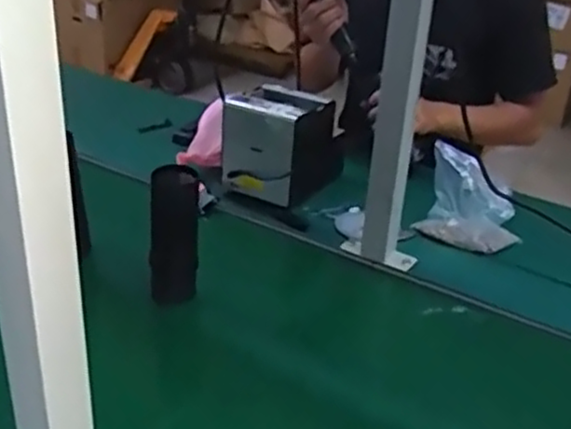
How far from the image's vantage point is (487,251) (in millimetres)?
1008

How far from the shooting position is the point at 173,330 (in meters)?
0.868

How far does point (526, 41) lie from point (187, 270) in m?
0.837

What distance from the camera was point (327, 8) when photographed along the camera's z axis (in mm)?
1220

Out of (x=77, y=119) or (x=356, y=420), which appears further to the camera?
(x=77, y=119)

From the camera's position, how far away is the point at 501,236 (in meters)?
1.025

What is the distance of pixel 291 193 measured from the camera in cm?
106.8

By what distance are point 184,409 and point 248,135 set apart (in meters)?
0.425

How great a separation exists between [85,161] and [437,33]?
2.339ft

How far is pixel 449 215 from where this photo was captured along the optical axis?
40.68 inches

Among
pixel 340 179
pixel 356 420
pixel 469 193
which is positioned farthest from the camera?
pixel 340 179

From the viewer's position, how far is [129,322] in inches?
33.51

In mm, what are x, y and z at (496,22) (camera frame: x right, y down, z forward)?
(396, -358, 1328)

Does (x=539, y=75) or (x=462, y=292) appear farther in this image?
(x=539, y=75)

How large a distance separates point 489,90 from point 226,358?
818 millimetres

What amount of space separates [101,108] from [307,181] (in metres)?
0.478

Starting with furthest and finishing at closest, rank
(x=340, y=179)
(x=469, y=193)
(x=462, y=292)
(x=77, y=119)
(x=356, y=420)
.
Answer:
(x=77, y=119), (x=340, y=179), (x=469, y=193), (x=462, y=292), (x=356, y=420)

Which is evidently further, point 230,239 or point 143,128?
point 143,128

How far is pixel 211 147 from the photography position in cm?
119.6

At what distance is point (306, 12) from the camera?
4.012 ft

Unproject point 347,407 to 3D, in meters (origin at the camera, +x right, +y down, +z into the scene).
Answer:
(0.077, 0.237, 0.869)

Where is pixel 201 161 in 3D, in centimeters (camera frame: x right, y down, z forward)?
(-13.8, -8.6, 115.6)

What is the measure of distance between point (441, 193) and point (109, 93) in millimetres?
687
